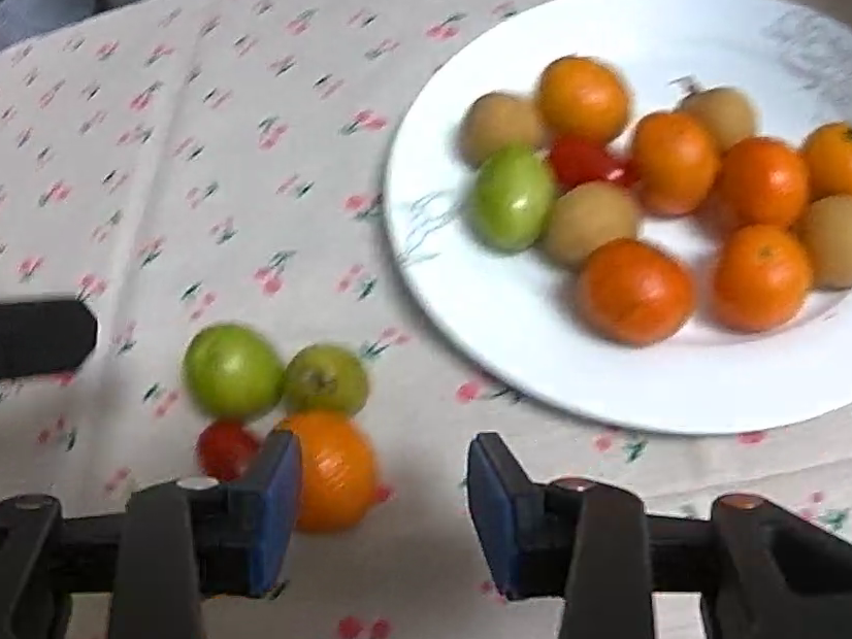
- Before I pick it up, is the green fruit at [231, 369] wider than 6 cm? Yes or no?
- no
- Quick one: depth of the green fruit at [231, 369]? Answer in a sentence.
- It's 22.0 cm away.
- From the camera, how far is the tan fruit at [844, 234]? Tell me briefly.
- Roughly 19.2 cm.
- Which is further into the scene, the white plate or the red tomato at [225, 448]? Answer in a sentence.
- My answer is the white plate.
